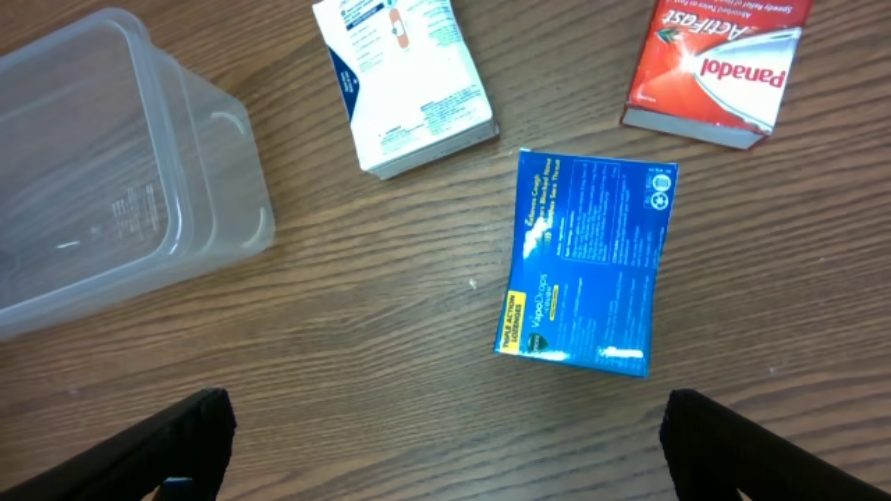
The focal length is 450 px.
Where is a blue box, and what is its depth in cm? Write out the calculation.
Location: (595, 202)
Edges: (572, 364), (599, 158)
Size in the image = √((599 − 572)² + (364 − 158)²) = 208 px
Physical size ≈ 10.8 cm
Distance from the camera = focal length × physical size / size in the image = 450 × 10.8 / 208 = 23.4 cm
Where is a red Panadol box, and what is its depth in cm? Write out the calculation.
Location: (721, 42)
Edges: (647, 41), (787, 83)
Size in the image = √((787 − 647)² + (83 − 41)²) = 146 px
Physical size ≈ 6.9 cm
Distance from the camera = focal length × physical size / size in the image = 450 × 6.9 / 146 = 21.3 cm
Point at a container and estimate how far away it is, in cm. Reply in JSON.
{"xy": [134, 196], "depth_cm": 33.6}
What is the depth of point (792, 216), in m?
0.241
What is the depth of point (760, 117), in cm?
22.0
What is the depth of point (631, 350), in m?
0.227
